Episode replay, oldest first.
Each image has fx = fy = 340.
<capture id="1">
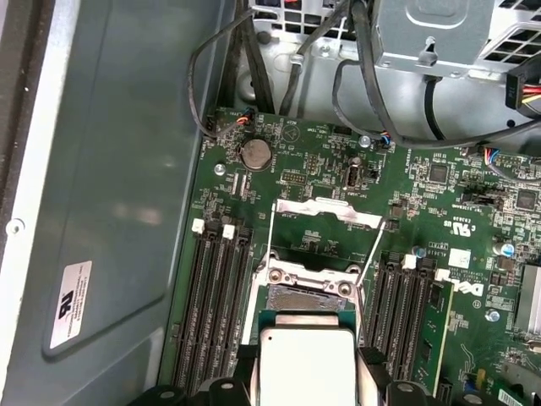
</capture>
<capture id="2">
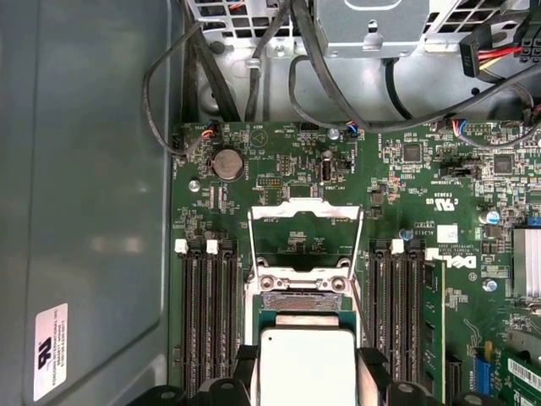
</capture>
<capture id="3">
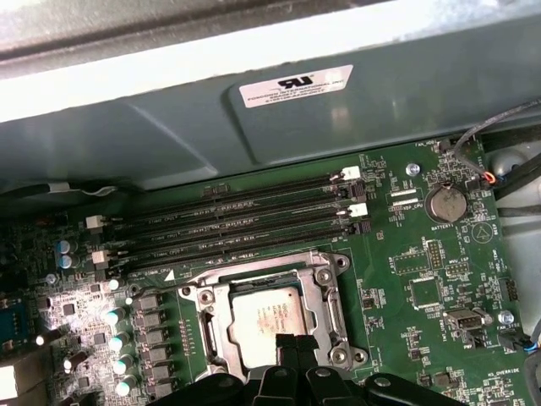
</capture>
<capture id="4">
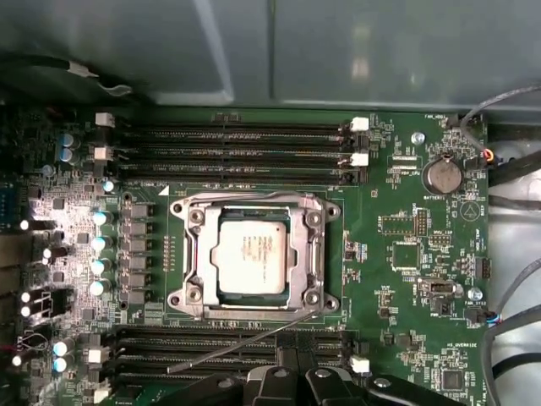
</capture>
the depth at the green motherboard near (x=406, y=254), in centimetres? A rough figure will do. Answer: Depth: 20 centimetres.
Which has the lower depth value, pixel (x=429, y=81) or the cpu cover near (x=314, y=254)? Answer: Going with pixel (x=429, y=81).
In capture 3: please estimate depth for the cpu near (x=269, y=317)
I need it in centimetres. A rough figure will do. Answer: Depth: 19 centimetres.
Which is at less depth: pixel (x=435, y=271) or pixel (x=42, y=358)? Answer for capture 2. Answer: Should be pixel (x=42, y=358).
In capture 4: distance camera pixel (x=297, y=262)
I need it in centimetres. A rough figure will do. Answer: Roughly 20 centimetres.
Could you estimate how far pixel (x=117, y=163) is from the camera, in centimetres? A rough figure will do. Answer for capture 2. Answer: I'd estimate 17 centimetres.
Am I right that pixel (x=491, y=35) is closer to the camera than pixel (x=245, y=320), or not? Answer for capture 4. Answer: Yes.
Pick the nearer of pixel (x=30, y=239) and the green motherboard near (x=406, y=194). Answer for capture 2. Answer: Pixel (x=30, y=239) is in front.
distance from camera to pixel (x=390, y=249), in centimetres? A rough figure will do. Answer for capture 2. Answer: About 21 centimetres from the camera.
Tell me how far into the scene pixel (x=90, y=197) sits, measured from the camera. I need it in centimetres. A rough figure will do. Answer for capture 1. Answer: Maybe 12 centimetres.
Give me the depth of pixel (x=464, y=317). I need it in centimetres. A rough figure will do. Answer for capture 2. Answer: Around 21 centimetres.
